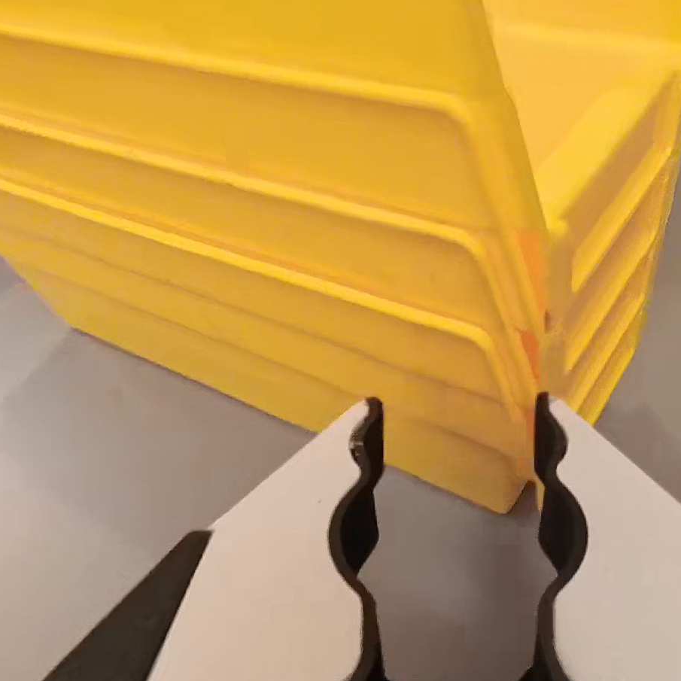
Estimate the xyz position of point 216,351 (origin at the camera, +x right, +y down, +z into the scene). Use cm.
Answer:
(-4.4, 0.8, 25.6)

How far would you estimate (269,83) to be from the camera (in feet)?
0.440

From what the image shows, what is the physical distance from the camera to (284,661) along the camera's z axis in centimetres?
7.0

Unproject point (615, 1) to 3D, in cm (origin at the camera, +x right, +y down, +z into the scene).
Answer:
(7.7, -9.0, 17.5)

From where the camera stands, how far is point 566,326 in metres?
0.155

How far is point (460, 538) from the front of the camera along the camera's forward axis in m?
0.214

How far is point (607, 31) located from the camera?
178 mm

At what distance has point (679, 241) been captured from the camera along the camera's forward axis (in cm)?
31.1

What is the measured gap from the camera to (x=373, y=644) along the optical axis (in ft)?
0.229

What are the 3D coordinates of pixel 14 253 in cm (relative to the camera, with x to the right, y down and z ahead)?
(-13.3, -3.0, 31.0)

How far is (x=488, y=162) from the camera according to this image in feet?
0.370

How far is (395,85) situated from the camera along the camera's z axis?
0.381 feet
